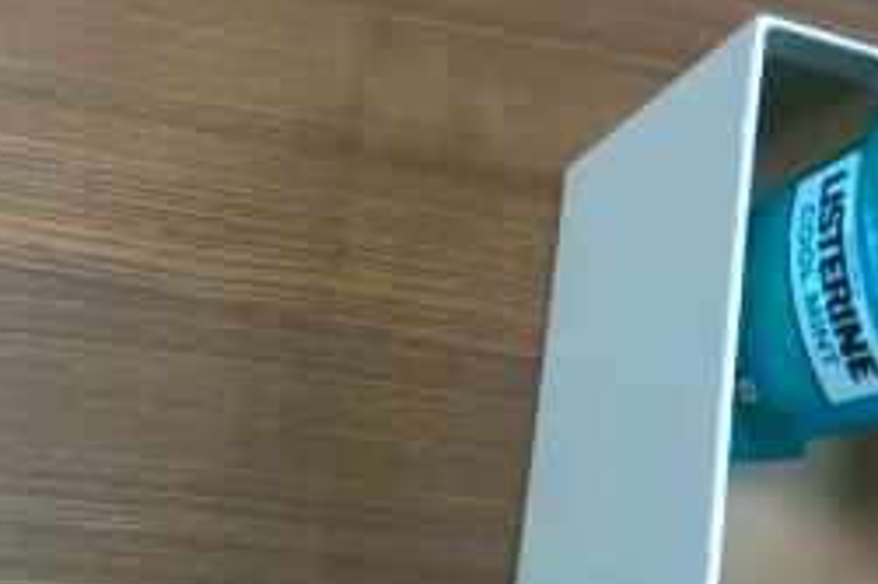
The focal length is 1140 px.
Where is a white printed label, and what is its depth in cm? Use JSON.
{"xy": [827, 274], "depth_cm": 25.4}
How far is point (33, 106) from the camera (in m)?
0.331
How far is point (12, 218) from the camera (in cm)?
32.2
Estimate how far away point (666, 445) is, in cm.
25.6
